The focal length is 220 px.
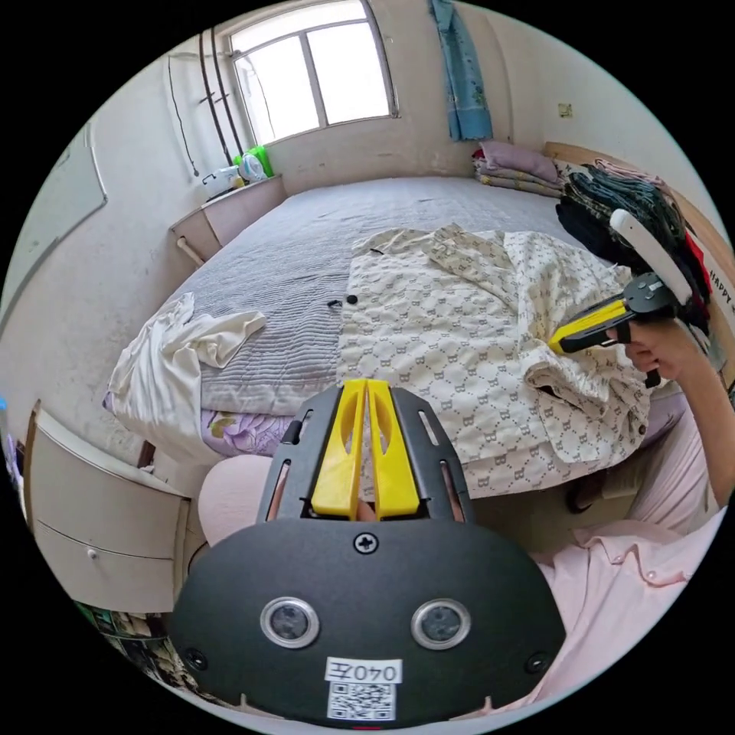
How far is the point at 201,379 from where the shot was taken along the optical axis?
0.326 meters

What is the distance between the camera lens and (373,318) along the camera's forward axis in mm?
308

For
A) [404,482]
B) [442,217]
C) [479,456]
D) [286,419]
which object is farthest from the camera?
[442,217]

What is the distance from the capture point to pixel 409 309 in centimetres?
31.3

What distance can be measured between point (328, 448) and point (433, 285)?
33.8cm

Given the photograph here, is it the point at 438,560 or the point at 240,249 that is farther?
the point at 240,249

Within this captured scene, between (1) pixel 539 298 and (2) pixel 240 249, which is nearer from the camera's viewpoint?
(1) pixel 539 298

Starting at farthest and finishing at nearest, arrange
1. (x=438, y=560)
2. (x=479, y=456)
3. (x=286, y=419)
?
(x=286, y=419)
(x=479, y=456)
(x=438, y=560)

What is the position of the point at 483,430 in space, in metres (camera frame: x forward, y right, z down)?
(0.210, 0.119, 0.061)

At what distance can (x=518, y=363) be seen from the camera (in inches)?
9.52

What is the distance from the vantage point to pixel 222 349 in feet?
1.099

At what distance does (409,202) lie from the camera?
801mm

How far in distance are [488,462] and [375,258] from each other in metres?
0.444

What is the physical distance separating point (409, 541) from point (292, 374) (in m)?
0.282

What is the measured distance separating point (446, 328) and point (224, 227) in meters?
1.519

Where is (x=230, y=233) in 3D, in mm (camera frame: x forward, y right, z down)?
(1038, -920, -910)

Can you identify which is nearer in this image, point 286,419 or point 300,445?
point 300,445

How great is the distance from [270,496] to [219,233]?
156.0 centimetres

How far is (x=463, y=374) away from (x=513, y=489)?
0.147 metres

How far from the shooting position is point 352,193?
43.19 inches

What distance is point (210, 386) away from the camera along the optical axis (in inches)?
12.36

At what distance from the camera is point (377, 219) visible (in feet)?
2.211

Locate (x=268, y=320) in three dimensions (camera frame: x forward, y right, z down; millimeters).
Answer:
(374, -196, -101)
